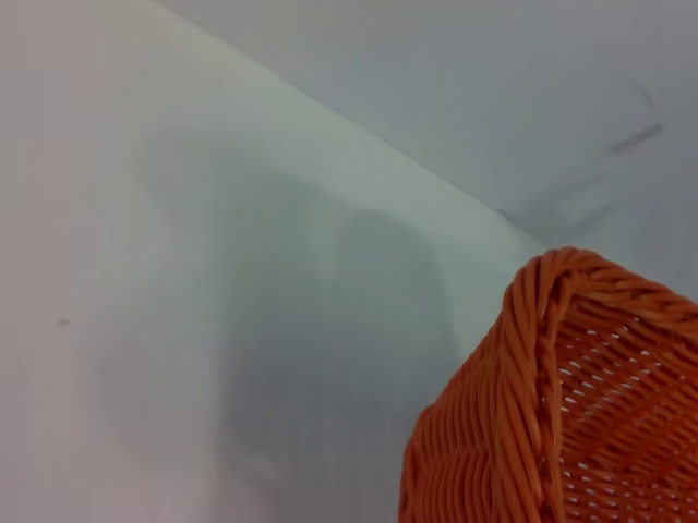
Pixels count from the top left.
Query: From the camera, how far is the spot near (218,272)? [centimetres]
Result: The camera is separated from the spot near (218,272) by 33.2 cm.
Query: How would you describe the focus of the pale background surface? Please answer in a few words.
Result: Soft and blurry
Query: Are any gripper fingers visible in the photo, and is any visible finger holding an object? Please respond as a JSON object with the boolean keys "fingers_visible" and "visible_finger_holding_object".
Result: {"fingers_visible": false, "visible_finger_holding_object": false}
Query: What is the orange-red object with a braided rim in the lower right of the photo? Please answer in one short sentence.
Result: It is a wicker-style basket.
